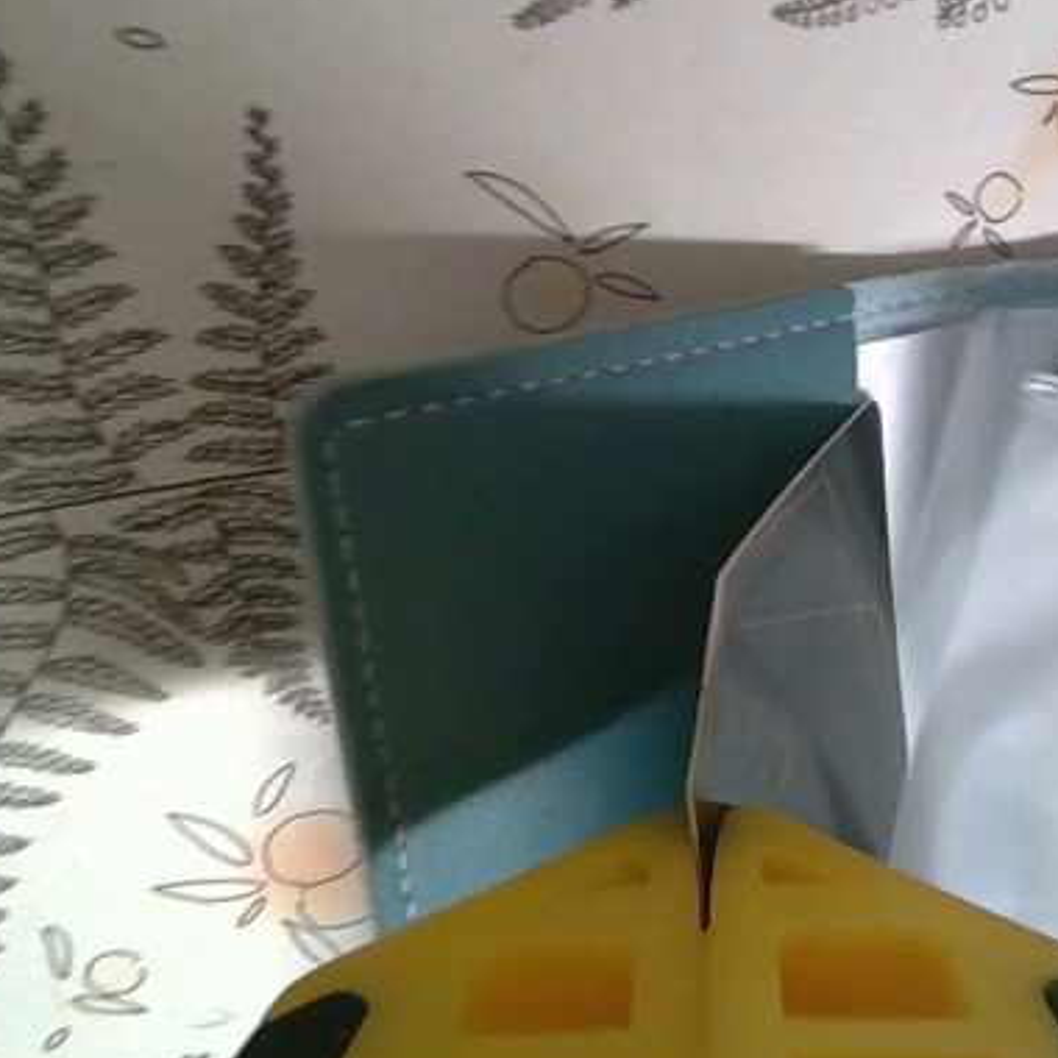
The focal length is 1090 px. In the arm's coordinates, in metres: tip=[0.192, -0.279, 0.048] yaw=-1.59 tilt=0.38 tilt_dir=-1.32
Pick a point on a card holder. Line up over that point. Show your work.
Card holder: at (538, 580)
Going straight down, the gripper lands at: (617, 719)
Error right in the image ~ -0.006 m
Error up in the image ~ 0.018 m
Image right, in the arm's axes = (cos(yaw), sin(yaw)) = (cos(-1.59), sin(-1.59)) = (-0.019, -1.000)
Image up, in the arm's axes = (-sin(yaw), cos(yaw)) = (1.000, -0.019)
Move = error right * image right + error up * image up = -0.006 * (-0.019, -1.000) + 0.018 * (1.000, -0.019) = (0.018, 0.006) m
Goal = tip + move = (0.192, -0.279) + (0.018, 0.006) = (0.210, -0.273) m
Distance to move = sqrt(0.018**2 + 0.006**2) = 0.019 m
Lined up to begin with (within 0.02 m)? 0.019 < 0.02, so yes
